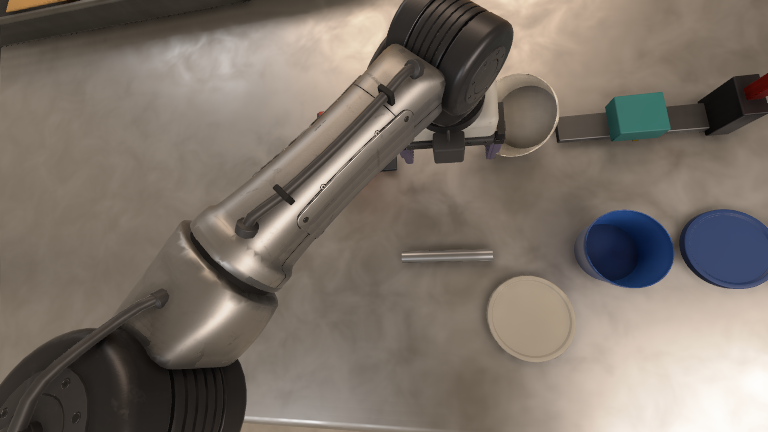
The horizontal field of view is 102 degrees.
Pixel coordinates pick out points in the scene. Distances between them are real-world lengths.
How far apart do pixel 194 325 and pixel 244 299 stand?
0.03 m

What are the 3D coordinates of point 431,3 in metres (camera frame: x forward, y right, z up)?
(0.217, 0.033, 0.147)

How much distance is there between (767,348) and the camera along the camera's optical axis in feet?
1.16

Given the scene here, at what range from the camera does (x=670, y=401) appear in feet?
1.18

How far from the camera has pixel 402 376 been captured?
415 mm

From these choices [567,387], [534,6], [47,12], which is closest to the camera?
[567,387]

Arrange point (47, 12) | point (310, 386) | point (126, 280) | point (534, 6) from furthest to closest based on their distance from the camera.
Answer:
point (47, 12) > point (126, 280) > point (534, 6) > point (310, 386)

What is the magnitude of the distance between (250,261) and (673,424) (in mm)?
486

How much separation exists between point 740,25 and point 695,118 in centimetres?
15.8

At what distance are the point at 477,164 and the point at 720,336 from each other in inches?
13.53

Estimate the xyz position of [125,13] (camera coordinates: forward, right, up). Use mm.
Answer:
(612, -505, 395)

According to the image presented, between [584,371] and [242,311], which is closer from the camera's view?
[242,311]

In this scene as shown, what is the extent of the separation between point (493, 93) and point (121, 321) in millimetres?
330

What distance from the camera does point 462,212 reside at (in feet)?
1.45

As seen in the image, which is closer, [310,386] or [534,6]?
[310,386]

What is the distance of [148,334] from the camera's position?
0.560 ft

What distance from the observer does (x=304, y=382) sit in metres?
0.44

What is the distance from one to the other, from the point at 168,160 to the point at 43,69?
0.41 metres

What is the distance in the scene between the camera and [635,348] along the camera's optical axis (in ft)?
1.23

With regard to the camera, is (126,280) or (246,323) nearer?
(246,323)

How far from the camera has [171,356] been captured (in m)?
0.17

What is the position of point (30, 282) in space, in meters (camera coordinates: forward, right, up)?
(0.555, -0.626, -0.118)

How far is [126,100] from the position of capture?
599 millimetres
